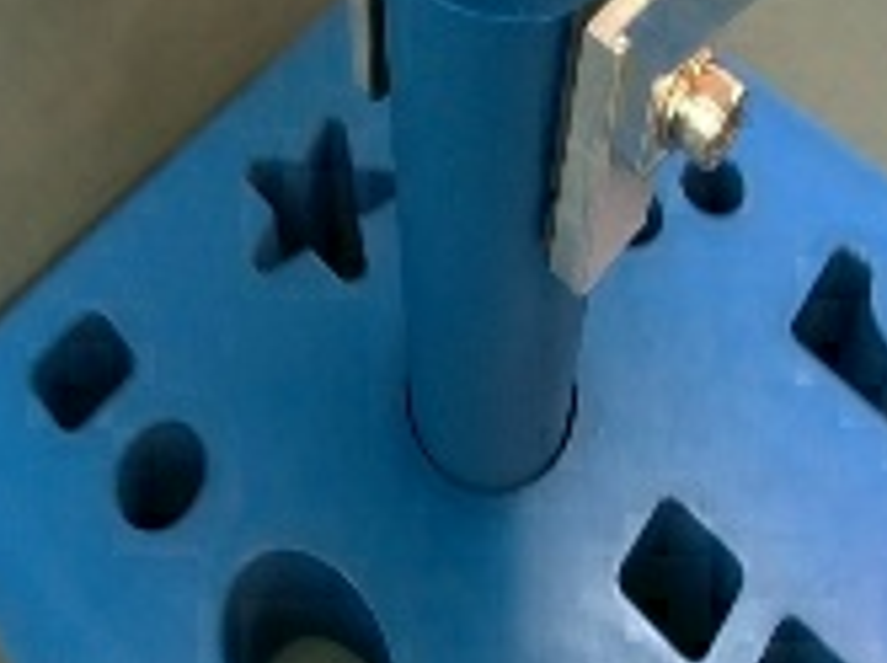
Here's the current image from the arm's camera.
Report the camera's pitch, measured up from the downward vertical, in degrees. approx. 33 deg
